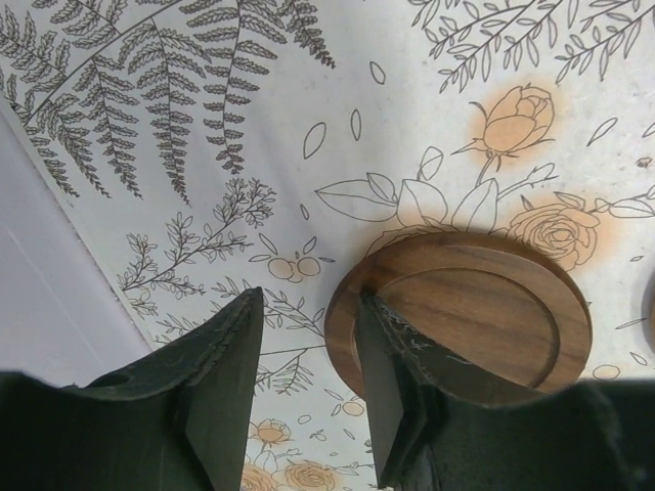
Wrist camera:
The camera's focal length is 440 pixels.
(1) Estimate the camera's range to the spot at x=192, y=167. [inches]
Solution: 5.6 inches
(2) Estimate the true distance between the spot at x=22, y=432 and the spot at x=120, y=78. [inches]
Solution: 4.9 inches
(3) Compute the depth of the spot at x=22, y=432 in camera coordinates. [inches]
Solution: 1.3 inches
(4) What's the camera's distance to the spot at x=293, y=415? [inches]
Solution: 8.0 inches
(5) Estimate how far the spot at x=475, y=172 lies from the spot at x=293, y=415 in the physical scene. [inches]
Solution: 5.4 inches
